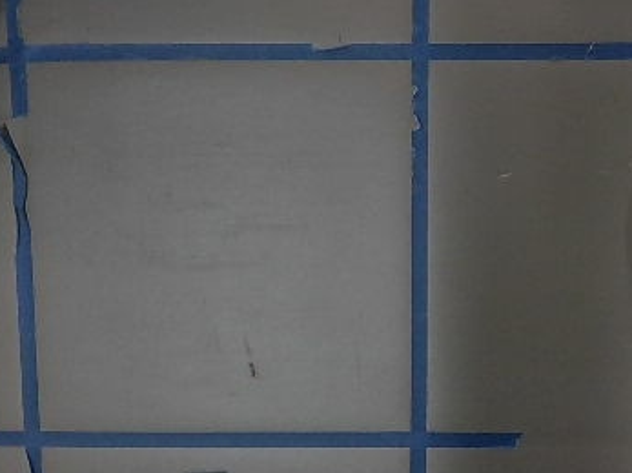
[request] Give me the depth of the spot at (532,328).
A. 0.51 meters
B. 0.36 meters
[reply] A
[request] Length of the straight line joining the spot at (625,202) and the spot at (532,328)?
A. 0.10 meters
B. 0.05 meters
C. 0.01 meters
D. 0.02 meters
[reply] A
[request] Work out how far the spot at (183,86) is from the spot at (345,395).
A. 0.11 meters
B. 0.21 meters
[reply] B
